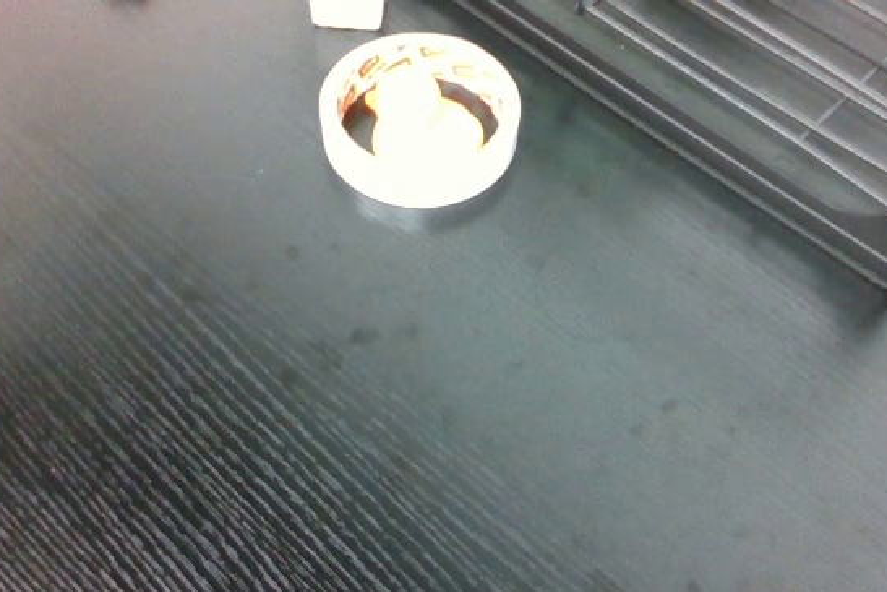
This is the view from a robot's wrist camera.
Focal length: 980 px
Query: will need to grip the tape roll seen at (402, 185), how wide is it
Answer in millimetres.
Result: roughly 89 millimetres
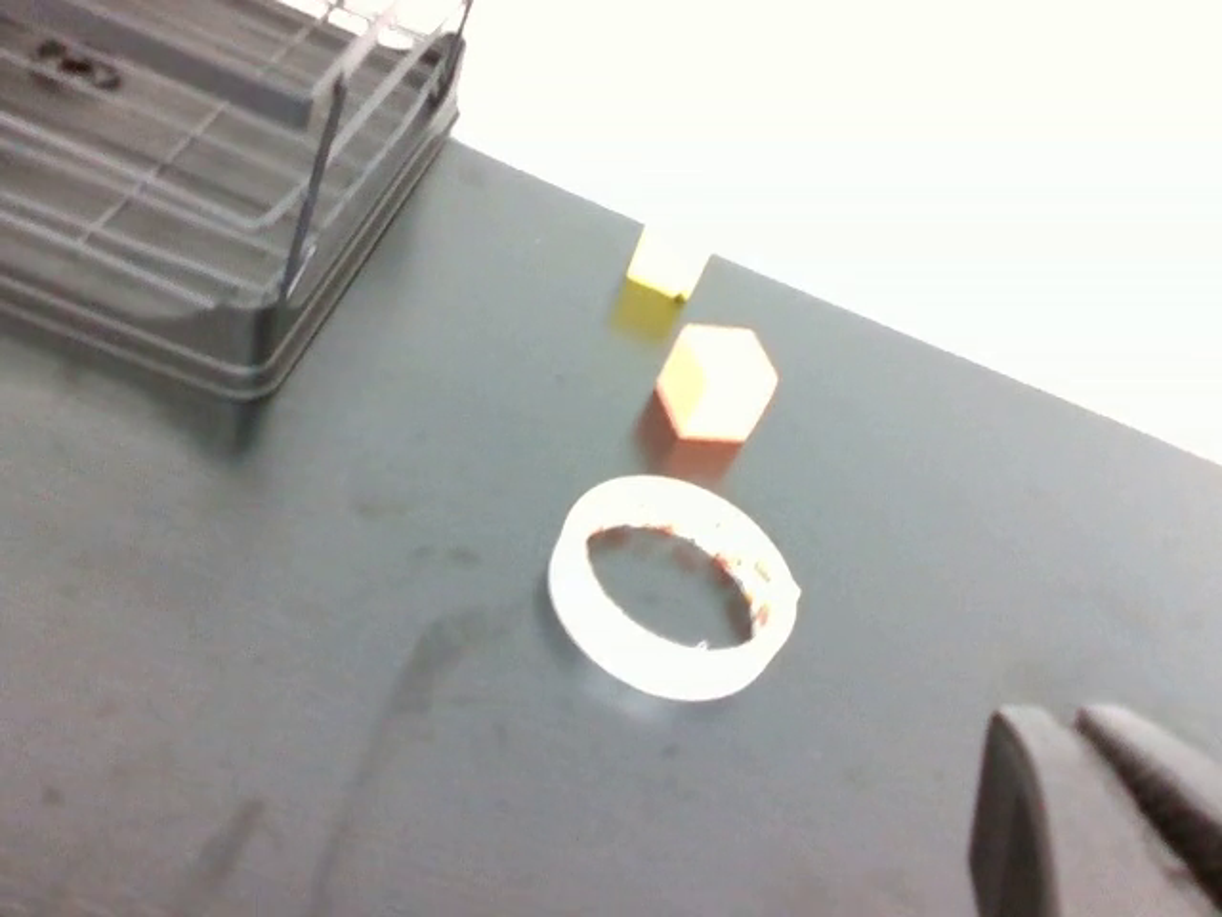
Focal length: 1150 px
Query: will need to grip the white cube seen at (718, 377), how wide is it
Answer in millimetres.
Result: roughly 56 millimetres
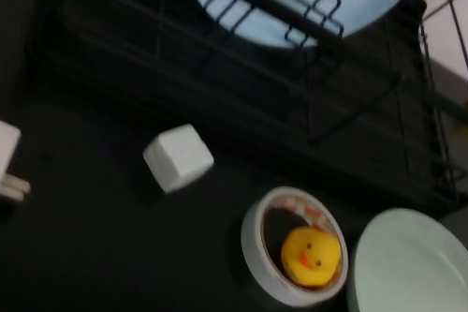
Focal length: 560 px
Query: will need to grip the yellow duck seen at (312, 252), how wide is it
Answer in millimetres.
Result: roughly 46 millimetres
